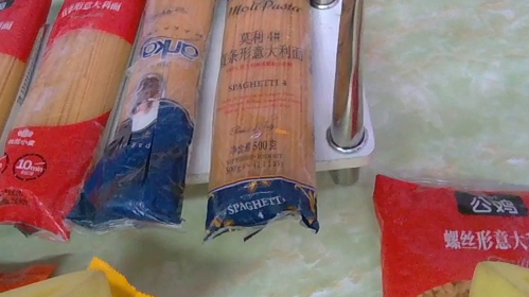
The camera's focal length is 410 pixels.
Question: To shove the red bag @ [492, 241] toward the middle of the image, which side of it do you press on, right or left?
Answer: Right

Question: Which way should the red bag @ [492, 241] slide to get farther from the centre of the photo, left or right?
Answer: Right

